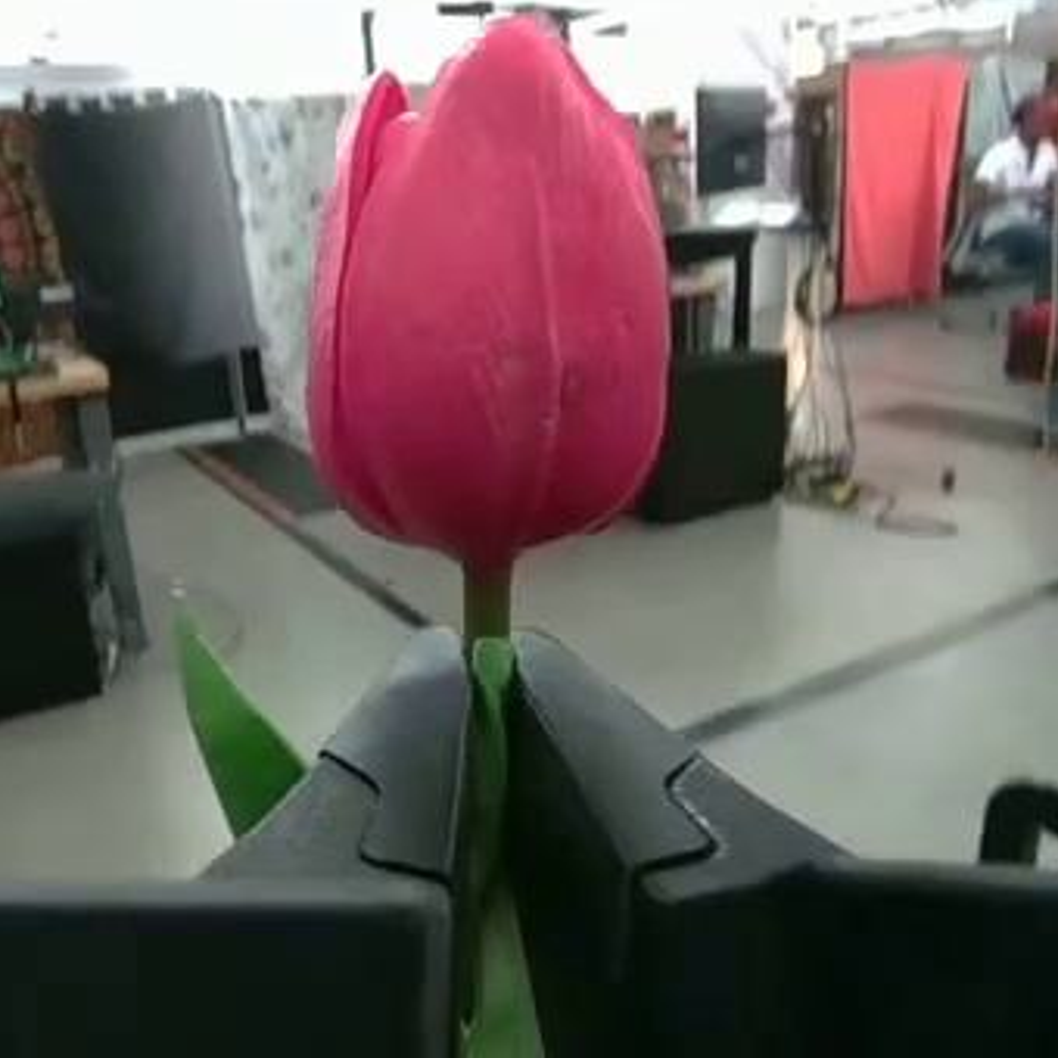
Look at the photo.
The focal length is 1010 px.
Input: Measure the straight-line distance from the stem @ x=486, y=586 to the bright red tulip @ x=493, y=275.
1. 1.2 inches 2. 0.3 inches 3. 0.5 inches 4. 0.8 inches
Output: 1
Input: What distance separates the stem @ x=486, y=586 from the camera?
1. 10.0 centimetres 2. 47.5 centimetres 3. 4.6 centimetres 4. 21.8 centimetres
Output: 1
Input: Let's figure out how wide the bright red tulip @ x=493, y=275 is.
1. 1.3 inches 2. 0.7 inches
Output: 1
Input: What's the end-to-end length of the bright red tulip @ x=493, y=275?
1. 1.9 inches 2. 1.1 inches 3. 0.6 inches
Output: 1
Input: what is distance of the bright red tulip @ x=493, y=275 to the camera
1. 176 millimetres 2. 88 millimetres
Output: 2
